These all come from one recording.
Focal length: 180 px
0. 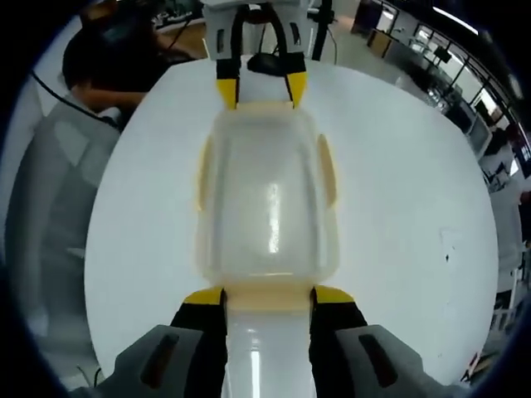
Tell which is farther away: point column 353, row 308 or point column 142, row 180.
Point column 142, row 180
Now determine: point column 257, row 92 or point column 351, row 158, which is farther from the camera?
Point column 257, row 92
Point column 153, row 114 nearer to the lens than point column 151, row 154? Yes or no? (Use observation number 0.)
No
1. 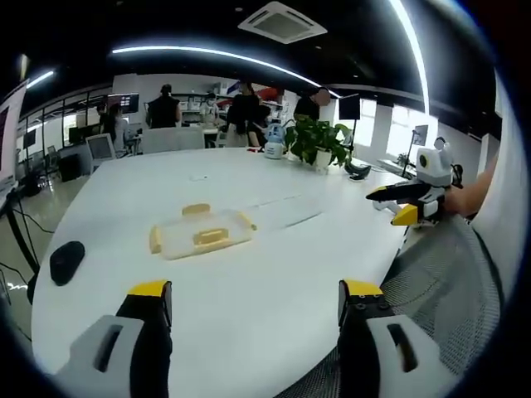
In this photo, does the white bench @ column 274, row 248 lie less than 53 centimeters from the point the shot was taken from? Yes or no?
Yes
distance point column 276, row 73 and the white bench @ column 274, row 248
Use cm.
610.0 centimeters
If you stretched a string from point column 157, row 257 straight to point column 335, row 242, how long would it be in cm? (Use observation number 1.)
33.7 centimeters
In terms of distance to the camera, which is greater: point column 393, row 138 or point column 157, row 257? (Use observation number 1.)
Point column 393, row 138
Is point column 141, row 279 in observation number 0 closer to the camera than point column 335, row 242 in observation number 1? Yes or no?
Yes
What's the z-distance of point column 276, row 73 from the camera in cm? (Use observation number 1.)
463.9 centimeters
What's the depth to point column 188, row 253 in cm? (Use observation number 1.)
26.3 centimeters
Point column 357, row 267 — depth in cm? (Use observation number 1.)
26.8 centimeters
